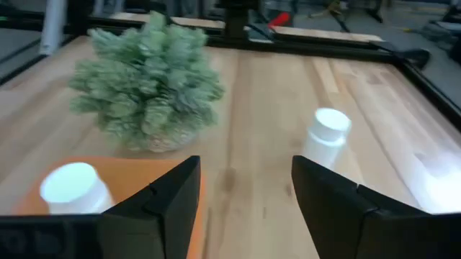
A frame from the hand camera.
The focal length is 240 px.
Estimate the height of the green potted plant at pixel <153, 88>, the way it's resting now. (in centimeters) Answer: 13.7 cm
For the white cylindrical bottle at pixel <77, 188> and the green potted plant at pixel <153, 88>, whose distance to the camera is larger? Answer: The green potted plant
